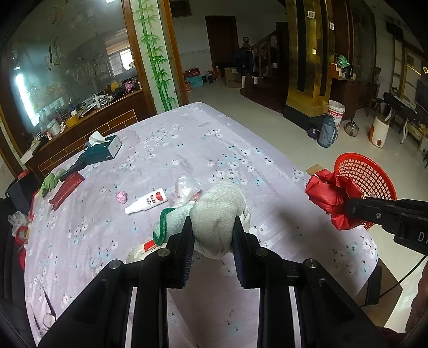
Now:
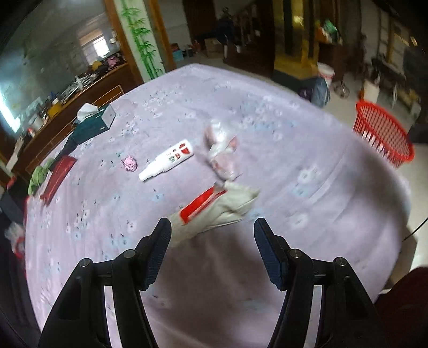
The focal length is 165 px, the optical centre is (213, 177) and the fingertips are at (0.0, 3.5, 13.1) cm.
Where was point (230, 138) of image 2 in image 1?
[193, 194]
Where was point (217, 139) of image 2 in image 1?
[181, 195]
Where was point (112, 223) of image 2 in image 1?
[101, 239]
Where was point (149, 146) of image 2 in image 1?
[139, 185]
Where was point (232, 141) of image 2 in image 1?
[195, 195]
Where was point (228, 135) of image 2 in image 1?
[191, 191]
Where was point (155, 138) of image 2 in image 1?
[144, 178]
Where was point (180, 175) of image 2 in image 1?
[153, 216]
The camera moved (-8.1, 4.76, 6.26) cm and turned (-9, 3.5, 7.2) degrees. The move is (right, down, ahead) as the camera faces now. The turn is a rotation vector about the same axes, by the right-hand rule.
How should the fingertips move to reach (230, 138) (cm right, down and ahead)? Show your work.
Same point in image 1: (193, 194)
Lens distortion: small
Without the rotation = (193, 194) rotated by (9, -3.5, -7.2) degrees = (183, 171)
Parallax in x = 183 - 230 = -47 px
Pixels from centre = 183 - 213 = -30 px
Depth = (focal length · move right - pixels from centre · move ahead) / parallax = (165 · (-8.1) - (-30) · 6.26) / (-47) = (-1336.5 - (-187.8)) / (-47) = -1148.7 / (-47) = 24.4 cm
Right of the camera ≈ 2.7 cm
Down from the camera ≈ -5.9 cm
From the fingertips = (right, down, depth) - fingertips = (2.7, -5.9, 24.4) - (0.0, 3.5, 13.1) = (2.7, -9.4, 11.3) cm
Is that point where the fingertips would close? no
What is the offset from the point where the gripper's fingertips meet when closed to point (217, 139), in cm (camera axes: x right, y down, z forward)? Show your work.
Same point in image 1: (181, 195)
Lens distortion: small
Without the rotation = (181, 195) rotated by (9, -3.5, -7.2) degrees = (172, 174)
Parallax in x = 172 - 217 = -45 px
Pixels from centre = 172 - 213 = -41 px
Depth = (focal length · move right - pixels from centre · move ahead) / parallax = (165 · (-8.1) - (-41) · 6.26) / (-45) = (-1336.5 - (-256.66)) / (-45) = -1079.84 / (-45) = 24.0 cm
Right of the camera = (x - centre x) · depth / focal length = (217 - 213) · 24.0 / 165 = 0.6 cm
Down from the camera = (y - centre y) · depth / focal length = (139 - 177) · 24.0 / 165 = -5.5 cm
From the fingertips = (right, down, depth) - fingertips = (0.6, -5.5, 24.0) - (0.0, 3.5, 13.1) = (0.6, -9.0, 10.9) cm
Is that point where the fingertips would close? no
